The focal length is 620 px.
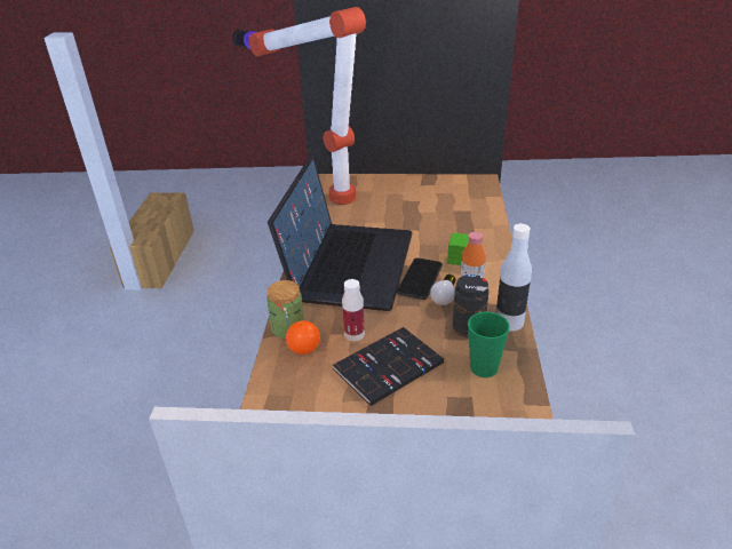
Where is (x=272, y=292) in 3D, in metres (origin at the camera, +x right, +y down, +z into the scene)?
(-0.187, 0.036, 1.240)

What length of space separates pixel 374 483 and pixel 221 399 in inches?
66.67

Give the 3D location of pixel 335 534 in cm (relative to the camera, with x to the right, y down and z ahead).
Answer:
(-4.3, 37.1, 88.3)

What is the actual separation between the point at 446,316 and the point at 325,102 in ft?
2.582

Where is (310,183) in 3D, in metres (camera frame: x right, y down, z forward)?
(-0.134, -0.220, 1.500)

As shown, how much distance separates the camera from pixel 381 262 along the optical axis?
1.481 meters

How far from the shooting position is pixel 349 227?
1.620 metres

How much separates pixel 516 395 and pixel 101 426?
1.747 metres

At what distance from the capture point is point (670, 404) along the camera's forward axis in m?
2.297

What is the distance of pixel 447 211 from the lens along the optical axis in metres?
1.695

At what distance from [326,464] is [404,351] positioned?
1.513 ft

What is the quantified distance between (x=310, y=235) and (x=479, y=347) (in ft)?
1.774

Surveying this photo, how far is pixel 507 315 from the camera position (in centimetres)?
126.2

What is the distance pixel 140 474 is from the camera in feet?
6.954

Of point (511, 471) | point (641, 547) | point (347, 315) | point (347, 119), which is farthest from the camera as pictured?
point (641, 547)

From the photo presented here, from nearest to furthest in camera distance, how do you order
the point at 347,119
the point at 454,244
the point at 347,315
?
1. the point at 347,315
2. the point at 454,244
3. the point at 347,119

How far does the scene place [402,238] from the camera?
1.566m

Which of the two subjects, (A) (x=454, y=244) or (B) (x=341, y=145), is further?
(B) (x=341, y=145)

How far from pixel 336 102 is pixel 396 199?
33.3cm

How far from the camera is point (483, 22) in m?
1.617

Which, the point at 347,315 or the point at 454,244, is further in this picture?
the point at 454,244

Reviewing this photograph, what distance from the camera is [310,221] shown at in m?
1.486
